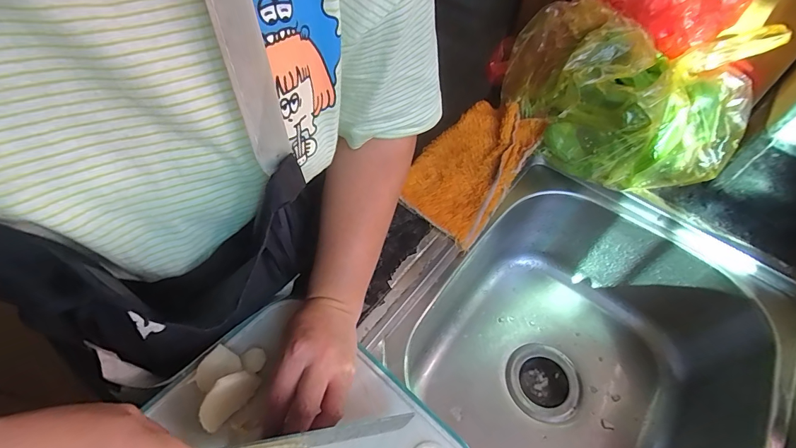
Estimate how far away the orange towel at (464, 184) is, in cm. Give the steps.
Edges: (514, 102), (432, 225)
Real size ≈ 20.5 cm
Size in the image = √((514 - 432)² + (225 - 102)²) = 148 px
Focal length ≈ 400 px
Depth = focal length · real size / size in the image = 400 · 20.5 / 148 = 55.4 cm
